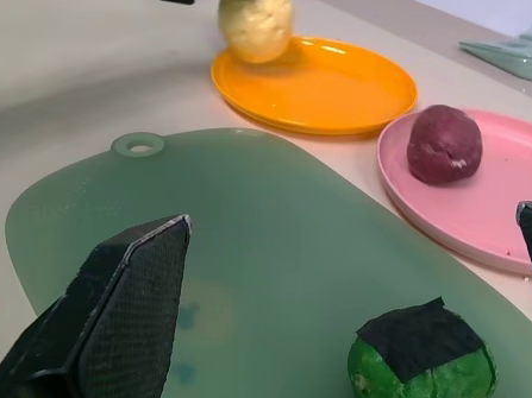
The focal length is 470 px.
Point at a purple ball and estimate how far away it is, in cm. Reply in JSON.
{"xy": [445, 149], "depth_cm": 32.3}
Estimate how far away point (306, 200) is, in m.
0.319
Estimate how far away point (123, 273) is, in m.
0.069
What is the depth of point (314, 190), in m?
0.328
